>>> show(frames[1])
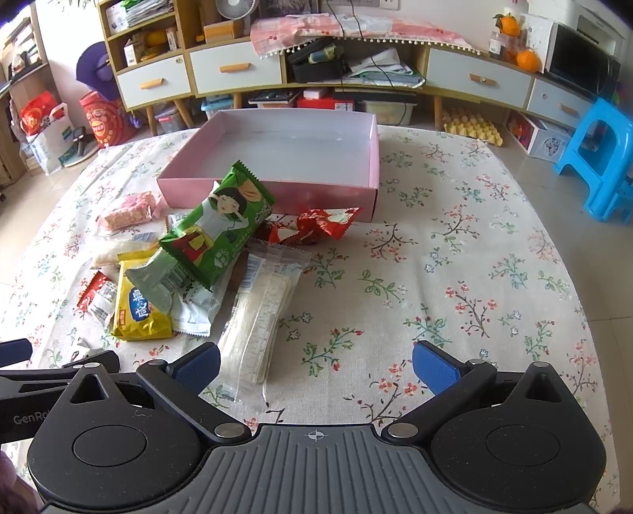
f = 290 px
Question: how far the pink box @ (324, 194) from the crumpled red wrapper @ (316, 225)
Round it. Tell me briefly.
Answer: Looks like 4 cm.

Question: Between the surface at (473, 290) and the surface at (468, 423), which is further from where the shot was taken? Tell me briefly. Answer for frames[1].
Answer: My answer is the surface at (473, 290).

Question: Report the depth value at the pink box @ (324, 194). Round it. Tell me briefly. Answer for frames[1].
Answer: Close to 28 cm.

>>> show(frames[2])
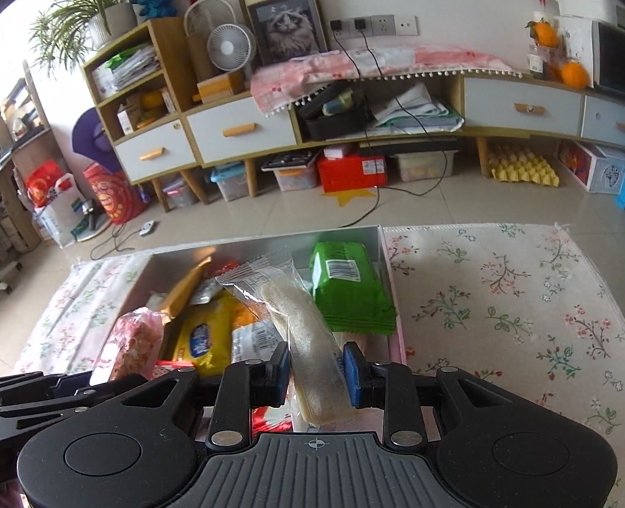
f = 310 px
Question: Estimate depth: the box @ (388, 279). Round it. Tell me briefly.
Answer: The depth is 22 cm.

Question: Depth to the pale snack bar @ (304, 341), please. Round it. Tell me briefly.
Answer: The camera is 13 cm from the pale snack bar @ (304, 341).

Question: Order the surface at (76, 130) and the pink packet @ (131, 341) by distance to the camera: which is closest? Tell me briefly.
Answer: Going with the pink packet @ (131, 341).

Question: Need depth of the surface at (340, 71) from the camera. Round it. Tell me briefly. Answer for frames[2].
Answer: Somewhere near 80 cm.

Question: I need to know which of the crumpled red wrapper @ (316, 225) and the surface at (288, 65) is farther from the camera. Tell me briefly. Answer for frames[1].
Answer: The surface at (288, 65) lies farther out.

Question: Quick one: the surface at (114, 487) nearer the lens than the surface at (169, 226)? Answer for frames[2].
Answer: Yep

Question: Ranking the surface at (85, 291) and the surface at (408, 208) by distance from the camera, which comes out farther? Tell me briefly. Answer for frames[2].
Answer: Farther: the surface at (408, 208)

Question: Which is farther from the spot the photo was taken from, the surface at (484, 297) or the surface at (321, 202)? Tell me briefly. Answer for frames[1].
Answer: It would be the surface at (321, 202).

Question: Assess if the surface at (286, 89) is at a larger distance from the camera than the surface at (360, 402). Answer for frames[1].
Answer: Yep

